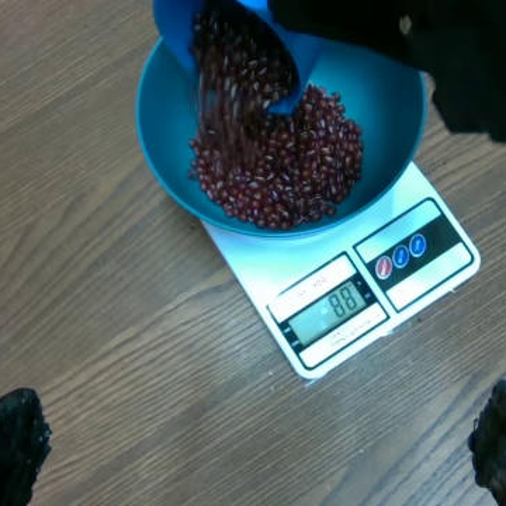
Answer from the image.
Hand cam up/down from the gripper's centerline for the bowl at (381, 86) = up
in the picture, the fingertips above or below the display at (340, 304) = below
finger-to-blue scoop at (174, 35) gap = 21.9 centimeters
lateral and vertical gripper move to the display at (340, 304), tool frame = right 5.0 centimeters and down 9.8 centimeters
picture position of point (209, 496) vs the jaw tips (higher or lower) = lower
